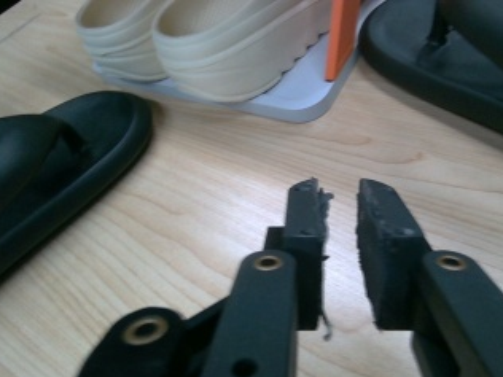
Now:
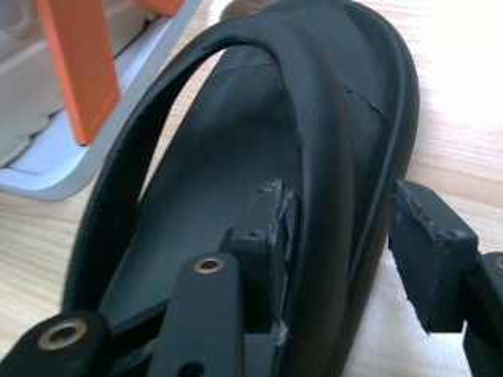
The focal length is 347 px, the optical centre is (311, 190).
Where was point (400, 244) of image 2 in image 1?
on the gripper
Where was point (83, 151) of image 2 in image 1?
[329, 85]
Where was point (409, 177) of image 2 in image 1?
out of view
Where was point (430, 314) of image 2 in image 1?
on the gripper
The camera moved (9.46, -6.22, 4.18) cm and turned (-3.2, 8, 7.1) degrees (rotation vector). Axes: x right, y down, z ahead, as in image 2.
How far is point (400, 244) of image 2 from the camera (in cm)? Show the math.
Same point in image 1: it moves with the camera, so can't triangulate
Estimated depth ≈ 9.4 cm
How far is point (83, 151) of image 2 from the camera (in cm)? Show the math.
Same point in image 1: (329, 85)
Lens distortion: small
Without the rotation = (329, 85) rotated by (3.2, -8, -7.1) degrees = (266, 64)
Parallax in x = 266 − 83 = 183 px
Pixels from centre = 266 − 311 = -45 px
Depth = (focal length × move right − pixels from centre × move ahead) / parallax = (347 × 9.46 − (-45) × 4.18) / 183 = (3282.62 − (-188.1)) / 183 = 3470.72 / 183 = 19.0 cm
